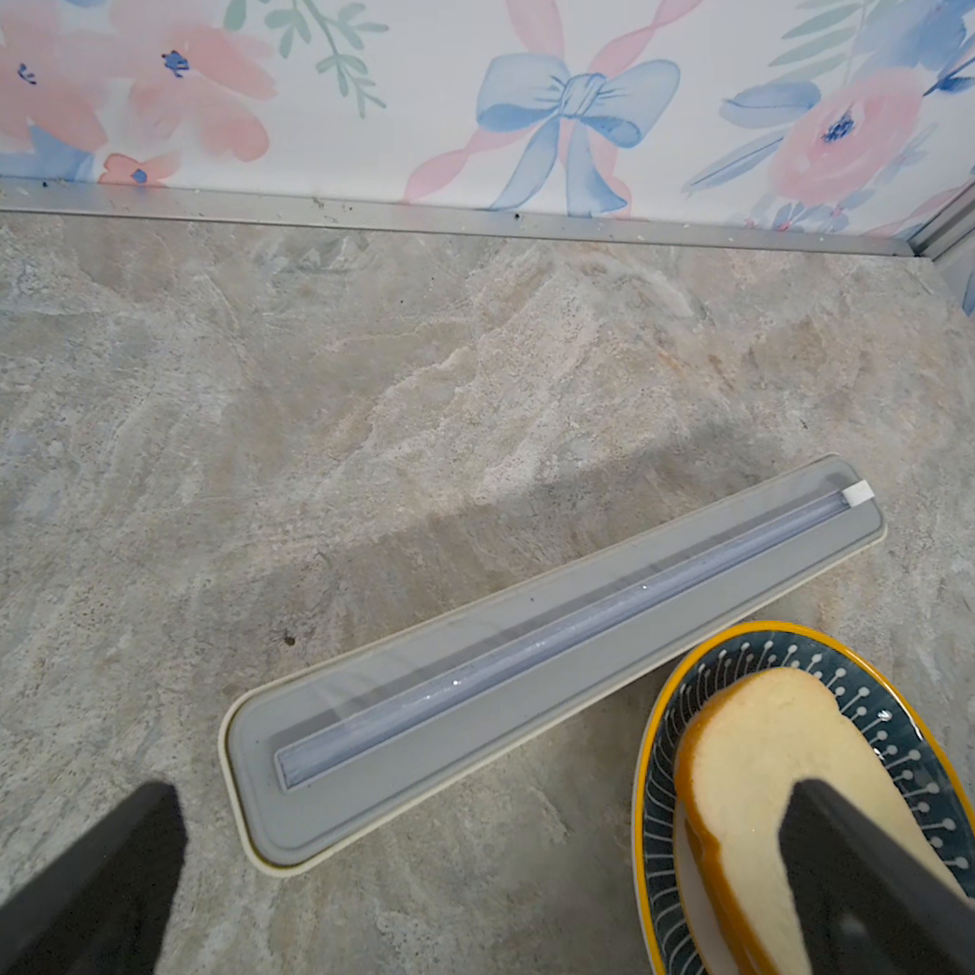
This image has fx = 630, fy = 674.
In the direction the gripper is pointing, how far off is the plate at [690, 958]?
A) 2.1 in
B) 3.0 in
B
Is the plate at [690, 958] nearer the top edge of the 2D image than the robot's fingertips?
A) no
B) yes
A
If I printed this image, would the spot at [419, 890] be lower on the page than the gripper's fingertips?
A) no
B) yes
B
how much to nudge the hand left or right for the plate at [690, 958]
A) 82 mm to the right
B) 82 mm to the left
A
